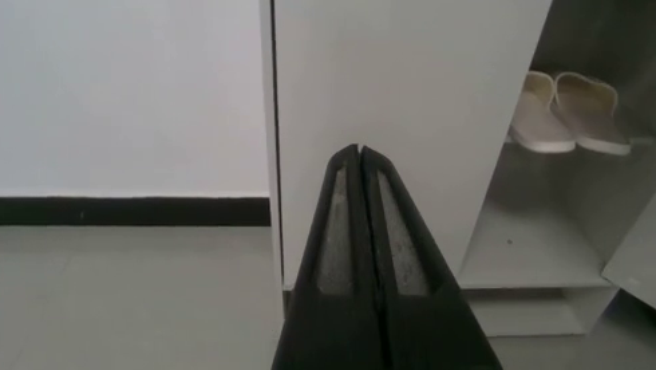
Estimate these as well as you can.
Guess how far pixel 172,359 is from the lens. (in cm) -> 62.4 centimeters.
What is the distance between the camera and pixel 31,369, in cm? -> 60.9 centimeters.
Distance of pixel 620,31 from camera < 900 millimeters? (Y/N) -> Y.
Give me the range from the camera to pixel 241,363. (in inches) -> 24.6 inches.
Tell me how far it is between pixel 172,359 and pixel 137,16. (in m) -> 0.475 meters.
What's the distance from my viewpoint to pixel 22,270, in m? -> 0.719 meters.
